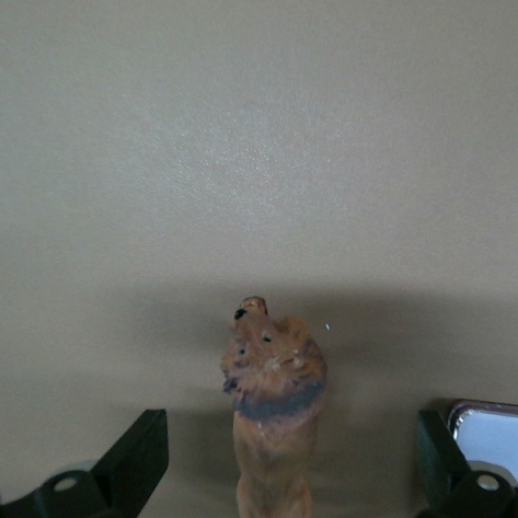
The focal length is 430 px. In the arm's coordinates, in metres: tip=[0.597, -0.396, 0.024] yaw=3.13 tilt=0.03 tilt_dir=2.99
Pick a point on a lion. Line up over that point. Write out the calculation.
Lion: at (274, 413)
Going straight down, the gripper lands at: (293, 420)
Offset right in the picture: about -0.004 m
Offset up in the picture: about 0.017 m
Picture right, in the arm's axes = (cos(yaw), sin(yaw)) = (cos(3.13), sin(3.13)) = (-1.000, 0.012)
Picture up, in the arm's axes = (-sin(yaw), cos(yaw)) = (-0.012, -1.000)
Move = offset right * picture right + offset up * picture up = -0.004 * (-1.000, 0.012) + 0.017 * (-0.012, -1.000) = (0.004, -0.017) m
Target = tip + move = (0.597, -0.396) + (0.004, -0.017) = (0.601, -0.413) m
Distance to move = sqrt(0.004^2 + (-0.017)^2) = 0.017 m
Lined up before the move (within 0.02 m)? 0.017 < 0.02, so yes
